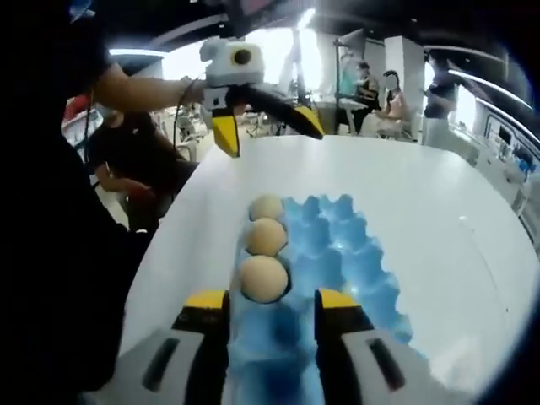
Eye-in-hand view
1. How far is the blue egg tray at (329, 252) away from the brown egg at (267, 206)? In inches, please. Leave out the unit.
3.4
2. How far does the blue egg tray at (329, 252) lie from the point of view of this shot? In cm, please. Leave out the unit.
15.6
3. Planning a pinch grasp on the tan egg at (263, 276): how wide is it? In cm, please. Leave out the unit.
3.7
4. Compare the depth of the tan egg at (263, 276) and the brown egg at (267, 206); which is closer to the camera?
tan egg
